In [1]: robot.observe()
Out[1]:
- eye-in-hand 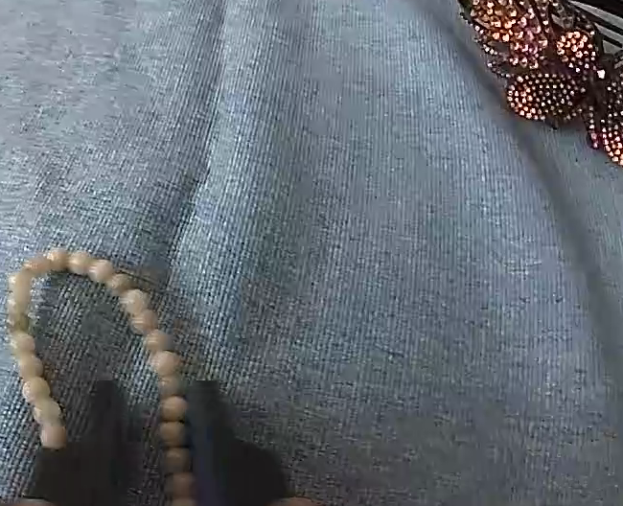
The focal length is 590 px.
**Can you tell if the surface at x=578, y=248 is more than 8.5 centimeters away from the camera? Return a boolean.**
True

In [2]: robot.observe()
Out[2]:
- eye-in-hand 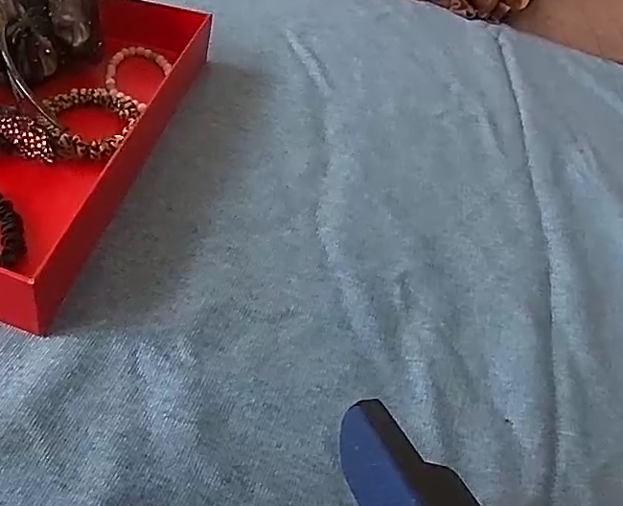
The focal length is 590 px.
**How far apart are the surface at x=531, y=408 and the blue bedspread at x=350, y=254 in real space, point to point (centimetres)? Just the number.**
11.4

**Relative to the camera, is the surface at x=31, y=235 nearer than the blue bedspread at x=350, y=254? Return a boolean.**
True

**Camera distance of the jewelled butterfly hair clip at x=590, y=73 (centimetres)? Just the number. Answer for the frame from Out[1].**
15.6

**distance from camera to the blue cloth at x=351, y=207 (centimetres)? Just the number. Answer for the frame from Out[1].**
15.6

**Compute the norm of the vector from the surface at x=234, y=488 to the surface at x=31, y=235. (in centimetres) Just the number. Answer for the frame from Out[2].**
14.2

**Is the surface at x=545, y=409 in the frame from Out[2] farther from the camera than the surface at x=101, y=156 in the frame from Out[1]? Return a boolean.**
True

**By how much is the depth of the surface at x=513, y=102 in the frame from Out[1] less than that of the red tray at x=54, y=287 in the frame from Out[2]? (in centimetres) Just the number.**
3.3

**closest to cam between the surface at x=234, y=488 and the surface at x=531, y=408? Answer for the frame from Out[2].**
surface at x=234, y=488

